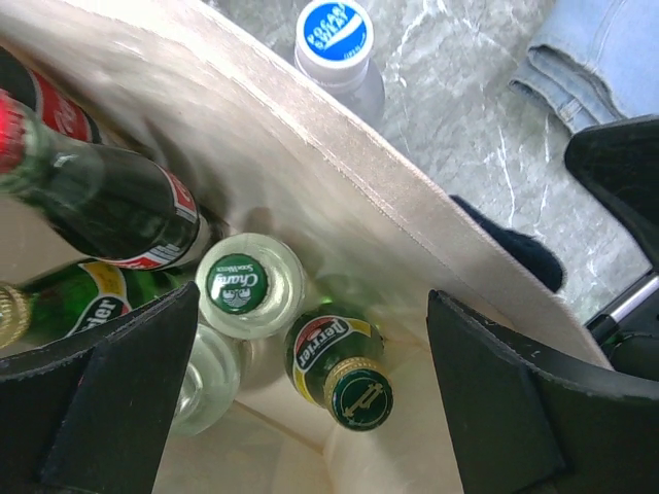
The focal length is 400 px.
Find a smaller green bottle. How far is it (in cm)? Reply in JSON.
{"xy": [335, 350], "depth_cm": 20.5}
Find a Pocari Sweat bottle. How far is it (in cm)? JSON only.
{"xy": [335, 36], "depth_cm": 15.2}
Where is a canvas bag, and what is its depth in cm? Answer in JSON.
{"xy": [222, 79], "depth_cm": 12.7}
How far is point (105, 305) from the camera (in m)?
0.215
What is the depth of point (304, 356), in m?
0.222
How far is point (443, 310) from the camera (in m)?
0.129
